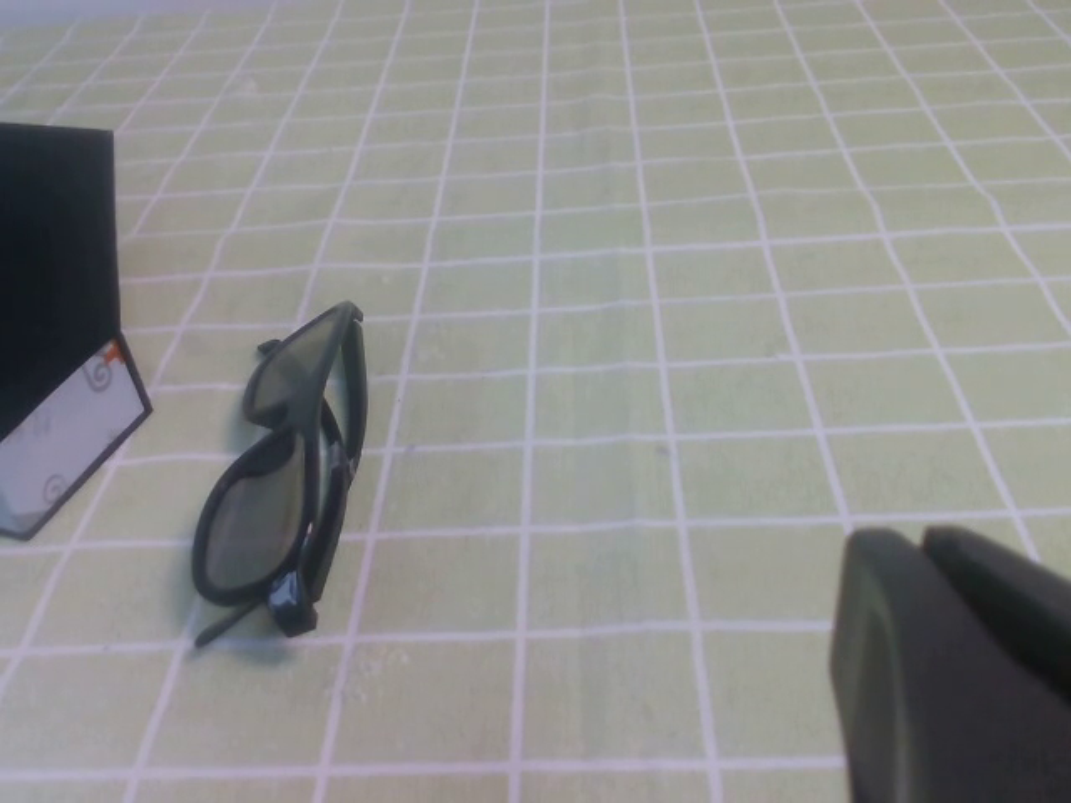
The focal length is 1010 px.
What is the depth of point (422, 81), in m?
0.631
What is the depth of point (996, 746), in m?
0.072
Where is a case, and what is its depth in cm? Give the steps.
Position in the image: (59, 333)
Edge pixels: (76, 129), (76, 491)
Span in pixels = 491 - 129 = 362 px
Actual span ≈ 12.4 cm
Depth = focal length · actual span / span in pixels = 1010 · 12.4 / 362 = 34.6 cm
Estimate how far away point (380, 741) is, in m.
0.276
